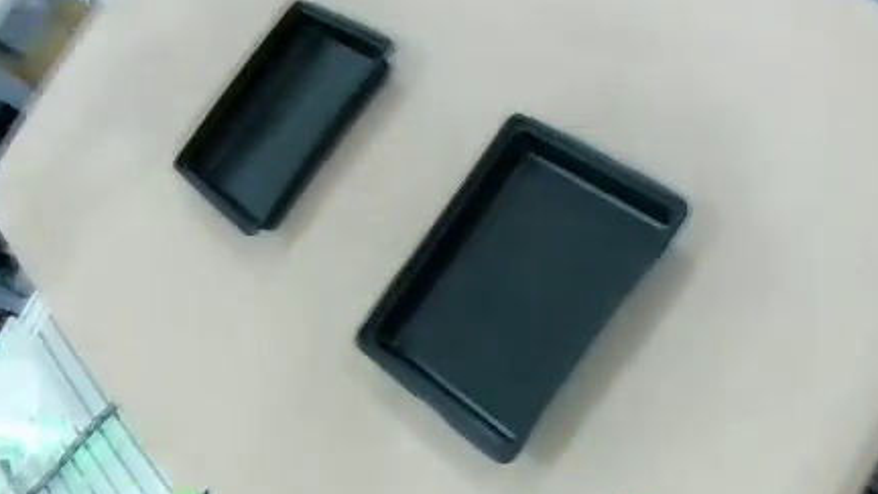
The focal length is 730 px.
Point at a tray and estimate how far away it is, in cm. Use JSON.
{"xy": [551, 230], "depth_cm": 46.7}
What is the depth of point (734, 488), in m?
0.37
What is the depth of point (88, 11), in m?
1.88
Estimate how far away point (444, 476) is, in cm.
45.7
